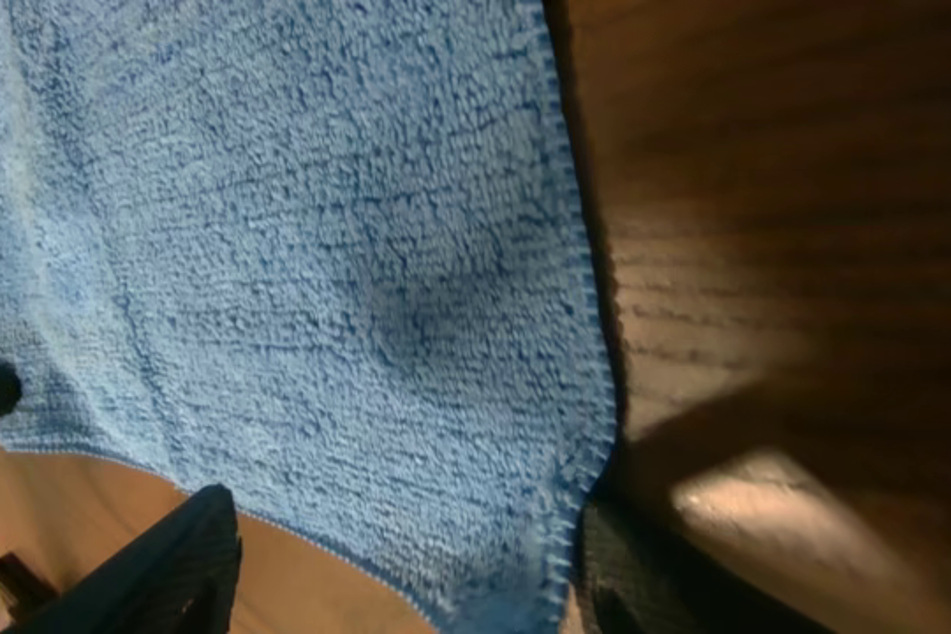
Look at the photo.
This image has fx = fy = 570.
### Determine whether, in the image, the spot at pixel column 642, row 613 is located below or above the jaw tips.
In the image, the spot at pixel column 642, row 613 is below the jaw tips.

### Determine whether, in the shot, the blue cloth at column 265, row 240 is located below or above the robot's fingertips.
The blue cloth at column 265, row 240 appears above the robot's fingertips in the shot.

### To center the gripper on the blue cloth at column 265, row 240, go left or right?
Left, as far as I can tell.

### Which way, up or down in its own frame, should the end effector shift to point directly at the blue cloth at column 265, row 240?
You'd move up.

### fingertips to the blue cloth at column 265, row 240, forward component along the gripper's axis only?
4.5 cm forward.

